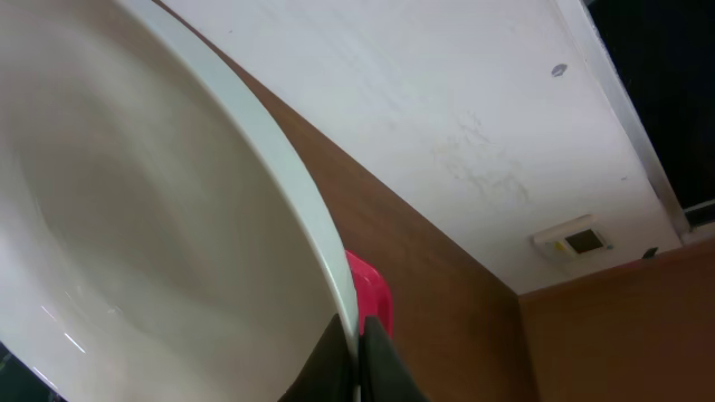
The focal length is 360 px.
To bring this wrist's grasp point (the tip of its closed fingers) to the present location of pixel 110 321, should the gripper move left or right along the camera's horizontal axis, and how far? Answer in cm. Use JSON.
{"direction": "left", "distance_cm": 10.9}

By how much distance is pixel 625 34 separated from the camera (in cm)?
48.8

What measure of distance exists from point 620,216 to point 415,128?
459 millimetres

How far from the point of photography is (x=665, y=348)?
673mm

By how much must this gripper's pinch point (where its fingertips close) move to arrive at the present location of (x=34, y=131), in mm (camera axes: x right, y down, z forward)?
(-113, -59, 32)

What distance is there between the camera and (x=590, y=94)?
0.52 m

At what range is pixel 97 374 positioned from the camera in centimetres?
16.0

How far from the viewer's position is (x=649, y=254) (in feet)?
2.56

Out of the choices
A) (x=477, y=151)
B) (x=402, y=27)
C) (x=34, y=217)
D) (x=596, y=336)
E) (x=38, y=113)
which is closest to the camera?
(x=38, y=113)

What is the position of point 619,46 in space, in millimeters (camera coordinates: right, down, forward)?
(370, -214, 500)

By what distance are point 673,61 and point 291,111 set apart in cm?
56.0

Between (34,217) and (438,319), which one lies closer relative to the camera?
(34,217)

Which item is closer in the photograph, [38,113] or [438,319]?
[38,113]

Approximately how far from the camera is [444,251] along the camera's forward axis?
29.58 inches

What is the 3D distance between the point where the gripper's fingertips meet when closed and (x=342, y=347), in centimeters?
2.2

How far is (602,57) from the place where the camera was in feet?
1.58

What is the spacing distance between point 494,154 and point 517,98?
4.31 inches

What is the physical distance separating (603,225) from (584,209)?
0.231ft

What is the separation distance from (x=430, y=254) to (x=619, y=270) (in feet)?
1.50

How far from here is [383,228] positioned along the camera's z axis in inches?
24.63

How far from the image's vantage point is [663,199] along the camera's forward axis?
2.175 ft

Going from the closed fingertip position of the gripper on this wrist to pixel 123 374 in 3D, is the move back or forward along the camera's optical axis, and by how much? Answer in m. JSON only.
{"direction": "forward", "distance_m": 0.067}

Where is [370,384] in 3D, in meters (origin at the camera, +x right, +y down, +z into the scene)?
(0.003, 0.031, 0.060)

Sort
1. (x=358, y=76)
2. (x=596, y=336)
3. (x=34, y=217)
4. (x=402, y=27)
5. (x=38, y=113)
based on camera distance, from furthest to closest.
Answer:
(x=596, y=336) → (x=358, y=76) → (x=402, y=27) → (x=34, y=217) → (x=38, y=113)

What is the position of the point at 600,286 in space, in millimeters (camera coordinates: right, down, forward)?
(557, 196, 812)

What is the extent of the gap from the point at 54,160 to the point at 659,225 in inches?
36.34

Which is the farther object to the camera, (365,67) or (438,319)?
(438,319)
